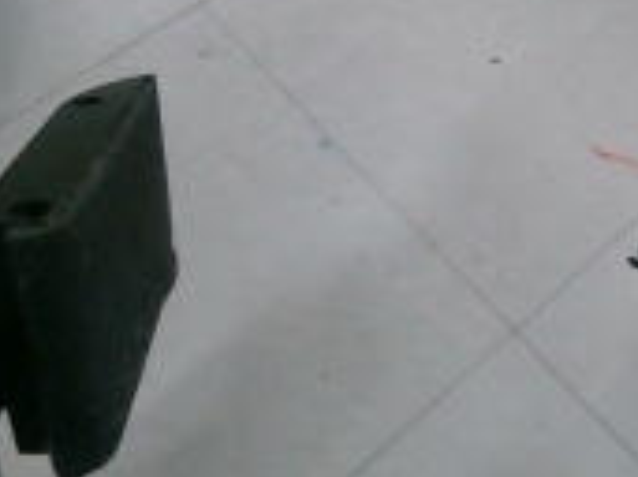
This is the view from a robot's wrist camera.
Hey, which is nearer the camera, the spot at pixel (240, 411) or the spot at pixel (13, 288)?
spot at pixel (13, 288)
Which lies at a shorter distance from the camera: the spot at pixel (322, 206) or the spot at pixel (91, 150)?
spot at pixel (91, 150)
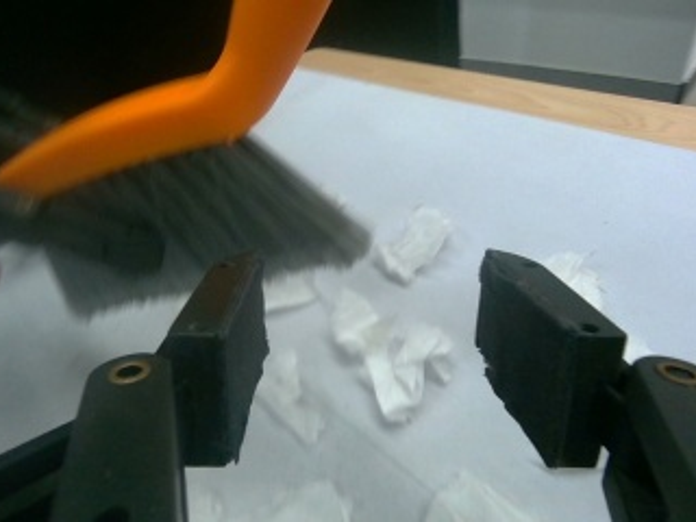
Hey, which is nearer the camera, the spot at pixel (342, 168) or the paper scraps seen at (396, 359)?
paper scraps seen at (396, 359)
Which lies at a shorter distance from the camera: the spot at pixel (549, 225) or the spot at pixel (653, 68)?
spot at pixel (549, 225)
